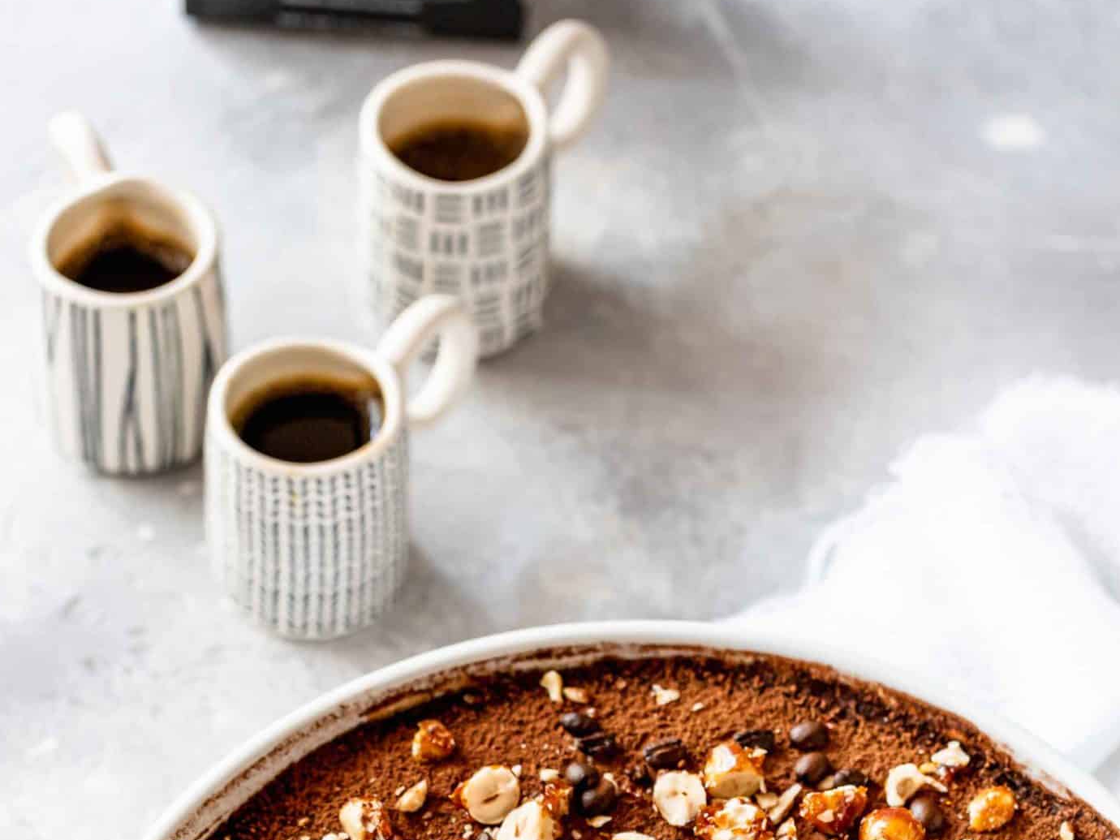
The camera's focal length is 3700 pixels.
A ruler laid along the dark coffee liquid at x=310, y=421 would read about 1.6 inches.
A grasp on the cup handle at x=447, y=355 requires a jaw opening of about 1.1 inches.
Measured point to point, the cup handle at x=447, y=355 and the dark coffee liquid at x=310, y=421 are 2.0 inches apart.
